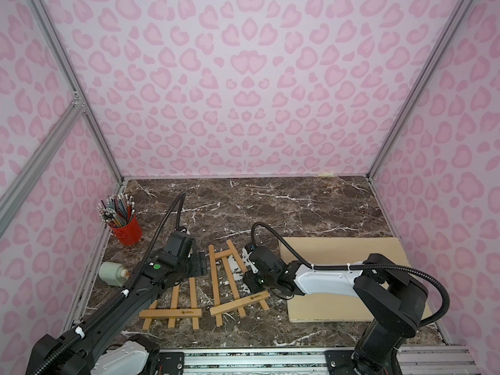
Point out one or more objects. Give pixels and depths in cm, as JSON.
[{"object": "coloured pencils bundle", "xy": [118, 210], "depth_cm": 97.3}, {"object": "white glue bottle", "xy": [109, 272], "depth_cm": 83.8}, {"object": "red metal bucket", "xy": [129, 234], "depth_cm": 96.1}, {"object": "aluminium base rail", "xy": [248, 368], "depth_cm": 76.2}]
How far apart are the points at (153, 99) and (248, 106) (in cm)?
35.6
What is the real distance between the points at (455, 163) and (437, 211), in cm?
17.0
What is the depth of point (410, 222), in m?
1.028
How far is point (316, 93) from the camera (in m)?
0.972
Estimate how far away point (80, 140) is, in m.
0.988
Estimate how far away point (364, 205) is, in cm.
112.7
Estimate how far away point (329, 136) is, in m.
1.119
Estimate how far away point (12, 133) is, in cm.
68.9
